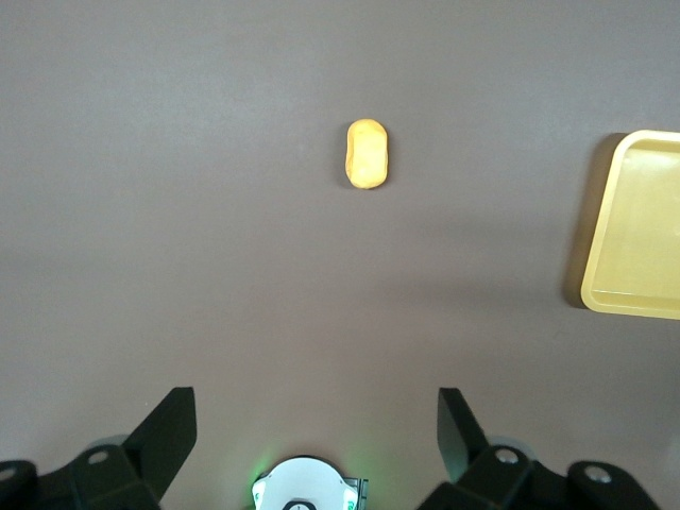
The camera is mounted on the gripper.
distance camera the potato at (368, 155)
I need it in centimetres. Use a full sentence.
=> Along the camera's viewing axis, the potato at (368, 155) is 55 centimetres out.
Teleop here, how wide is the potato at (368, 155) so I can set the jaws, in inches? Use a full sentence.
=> The span of the potato at (368, 155) from edge to edge is 2 inches.
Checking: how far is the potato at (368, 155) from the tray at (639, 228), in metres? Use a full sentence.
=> The Euclidean distance from the potato at (368, 155) to the tray at (639, 228) measures 0.42 metres.
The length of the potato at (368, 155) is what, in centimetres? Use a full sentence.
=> From one end to the other, the potato at (368, 155) is roughly 9 centimetres.
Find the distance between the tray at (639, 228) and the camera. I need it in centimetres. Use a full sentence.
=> Measured from the camera, the tray at (639, 228) is 60 centimetres away.
